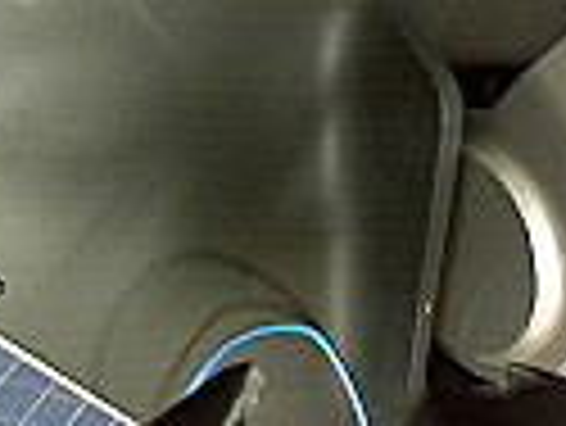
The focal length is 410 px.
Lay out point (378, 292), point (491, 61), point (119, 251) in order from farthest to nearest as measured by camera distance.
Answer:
point (491, 61) → point (378, 292) → point (119, 251)

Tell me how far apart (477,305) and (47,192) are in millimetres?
182

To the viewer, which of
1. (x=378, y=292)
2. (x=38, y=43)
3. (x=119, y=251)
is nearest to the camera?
(x=38, y=43)

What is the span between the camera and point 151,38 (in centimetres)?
15.5

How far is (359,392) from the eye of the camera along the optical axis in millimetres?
232

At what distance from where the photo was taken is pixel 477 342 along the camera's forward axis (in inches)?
6.98

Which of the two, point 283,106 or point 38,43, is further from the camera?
point 283,106

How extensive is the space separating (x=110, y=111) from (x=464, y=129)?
142mm

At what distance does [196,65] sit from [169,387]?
14.5 centimetres

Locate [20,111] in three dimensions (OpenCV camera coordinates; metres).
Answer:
(-0.091, -0.035, 0.147)

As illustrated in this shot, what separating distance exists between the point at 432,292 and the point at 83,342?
0.156 meters

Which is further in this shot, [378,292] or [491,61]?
[491,61]

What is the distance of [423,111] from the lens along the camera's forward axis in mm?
159

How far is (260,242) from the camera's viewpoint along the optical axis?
19.0 centimetres

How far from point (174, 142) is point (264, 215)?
50 millimetres

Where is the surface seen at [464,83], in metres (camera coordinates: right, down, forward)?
(0.110, -0.078, 0.241)

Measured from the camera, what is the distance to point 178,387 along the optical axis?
0.640 feet

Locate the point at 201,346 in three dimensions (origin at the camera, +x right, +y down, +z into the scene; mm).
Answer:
(-39, 64, 194)

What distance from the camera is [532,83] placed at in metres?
0.150

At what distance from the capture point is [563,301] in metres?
0.142

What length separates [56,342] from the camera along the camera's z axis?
0.169 m

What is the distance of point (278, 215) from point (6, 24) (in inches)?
4.68

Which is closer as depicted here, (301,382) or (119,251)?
(119,251)
